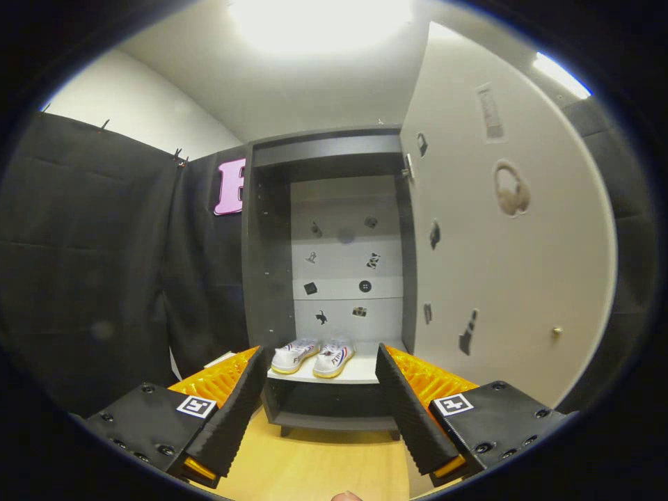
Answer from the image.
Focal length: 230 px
| camera proximity the spot at (x=197, y=198) vs the spot at (x=311, y=306) | the spot at (x=311, y=306) |
| depth to the spot at (x=371, y=240) | 27.2 inches |
| lens-to-spot at (x=364, y=346) distance | 24.1 inches |
| lens-to-spot at (x=351, y=199) distance | 28.2 inches |
| the spot at (x=197, y=198) ↔ the spot at (x=157, y=383) distance | 37.1 inches |
| the spot at (x=157, y=383) camera range | 22.7 inches |
| the spot at (x=145, y=233) depth | 28.6 inches |
